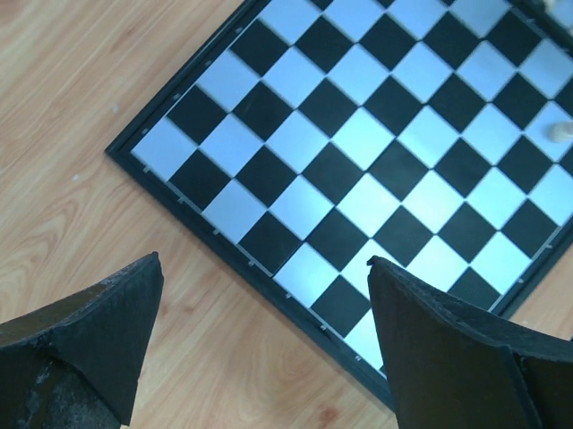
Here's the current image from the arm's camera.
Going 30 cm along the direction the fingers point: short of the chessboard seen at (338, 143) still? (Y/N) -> N
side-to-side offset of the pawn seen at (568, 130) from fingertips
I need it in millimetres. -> Right 233 mm
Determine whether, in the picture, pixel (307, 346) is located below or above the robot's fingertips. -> Below
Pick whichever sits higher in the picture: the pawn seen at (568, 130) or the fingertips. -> The pawn seen at (568, 130)
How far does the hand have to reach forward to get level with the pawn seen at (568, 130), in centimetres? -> 16.0 cm
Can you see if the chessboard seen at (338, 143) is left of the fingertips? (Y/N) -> N
